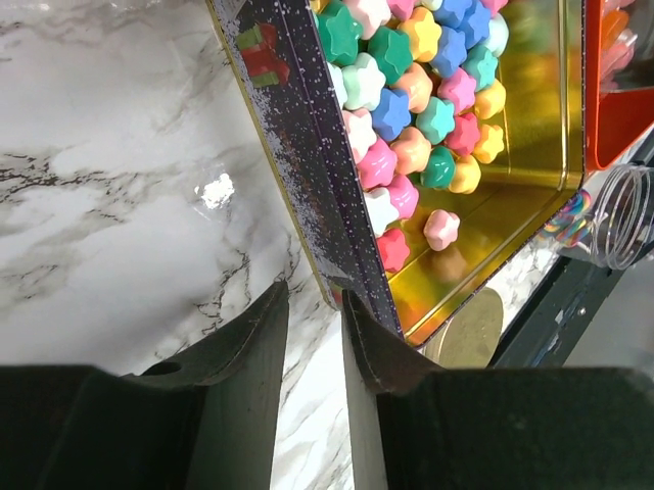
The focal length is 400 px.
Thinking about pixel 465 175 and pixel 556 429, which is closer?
pixel 556 429

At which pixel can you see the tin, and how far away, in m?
(296, 153), 0.153 m

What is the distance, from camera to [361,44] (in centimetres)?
17.6

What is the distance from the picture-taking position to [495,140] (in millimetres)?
236

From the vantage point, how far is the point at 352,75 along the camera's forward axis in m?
0.166

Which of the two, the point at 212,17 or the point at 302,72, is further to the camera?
the point at 212,17

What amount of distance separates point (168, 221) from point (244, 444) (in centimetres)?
9.9

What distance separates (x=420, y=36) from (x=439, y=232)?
9.9 cm

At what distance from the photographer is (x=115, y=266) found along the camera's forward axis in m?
0.145

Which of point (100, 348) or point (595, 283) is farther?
point (595, 283)

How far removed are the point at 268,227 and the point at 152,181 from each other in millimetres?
53

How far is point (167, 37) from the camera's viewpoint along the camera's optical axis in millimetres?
138

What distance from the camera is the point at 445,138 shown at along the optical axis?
0.222 meters

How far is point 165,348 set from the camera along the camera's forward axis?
0.164 metres

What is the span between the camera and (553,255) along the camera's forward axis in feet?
1.246

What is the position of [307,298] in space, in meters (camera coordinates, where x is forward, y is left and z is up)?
(0.204, 0.012, -0.025)

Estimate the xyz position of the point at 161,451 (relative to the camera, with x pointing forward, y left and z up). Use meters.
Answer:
(0.049, 0.021, -0.025)

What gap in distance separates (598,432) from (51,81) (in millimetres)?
154

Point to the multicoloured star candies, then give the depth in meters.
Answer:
[409, 102], 0.192 meters
